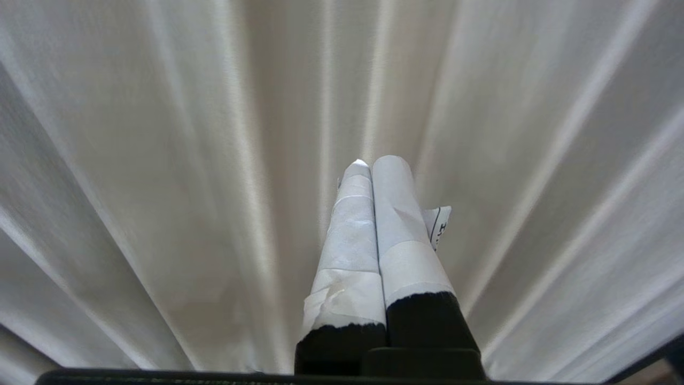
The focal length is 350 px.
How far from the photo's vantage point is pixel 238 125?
39.9 cm

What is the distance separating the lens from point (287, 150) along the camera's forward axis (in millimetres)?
427

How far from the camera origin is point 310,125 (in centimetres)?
40.4

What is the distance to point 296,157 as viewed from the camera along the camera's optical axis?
0.434 m

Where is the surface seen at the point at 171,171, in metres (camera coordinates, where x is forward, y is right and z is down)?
(0.437, -0.220, -0.029)

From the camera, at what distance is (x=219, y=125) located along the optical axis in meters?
0.396

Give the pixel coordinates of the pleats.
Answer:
(161, 186)

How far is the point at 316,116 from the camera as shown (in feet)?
1.298

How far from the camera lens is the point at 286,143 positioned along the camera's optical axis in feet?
1.377

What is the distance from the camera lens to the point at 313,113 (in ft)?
1.290
